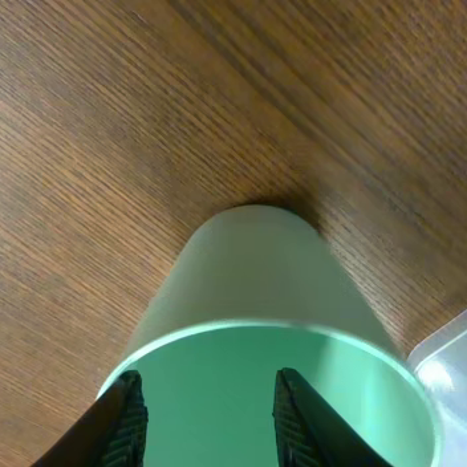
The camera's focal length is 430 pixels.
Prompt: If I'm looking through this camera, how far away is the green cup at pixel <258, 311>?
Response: Depth: 8 cm.

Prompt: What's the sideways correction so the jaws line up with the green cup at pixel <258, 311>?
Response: I'd say 1 cm to the right.

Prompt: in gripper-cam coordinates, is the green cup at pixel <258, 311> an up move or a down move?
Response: Up from the camera's view.

